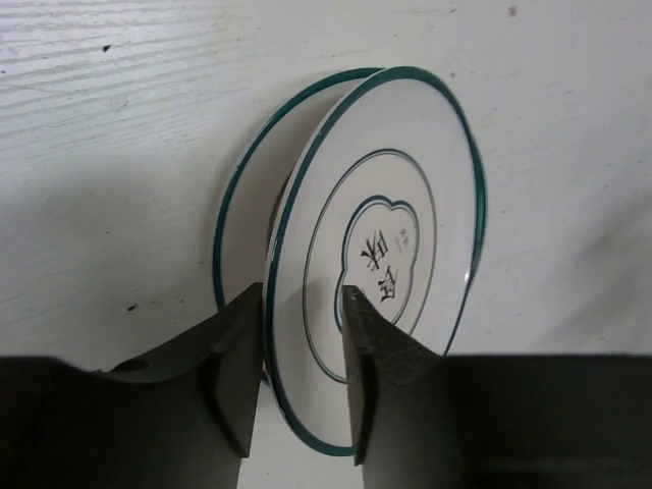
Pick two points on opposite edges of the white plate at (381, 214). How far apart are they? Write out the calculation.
Actual span ~ 17.7 cm
Edge pixels: (309, 444), (431, 74)
Apparent span = sqrt((431 - 309)**2 + (444 - 74)**2) = 390 px
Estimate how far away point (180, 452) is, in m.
0.066
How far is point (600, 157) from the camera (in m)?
0.352
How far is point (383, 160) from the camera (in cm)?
18.9
